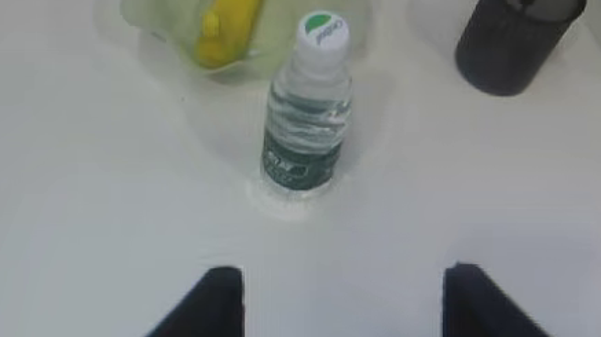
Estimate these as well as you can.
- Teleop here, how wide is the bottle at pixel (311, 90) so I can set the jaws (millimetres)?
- Looks like 57 millimetres.
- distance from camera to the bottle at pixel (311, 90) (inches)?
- I'd say 17.2 inches.
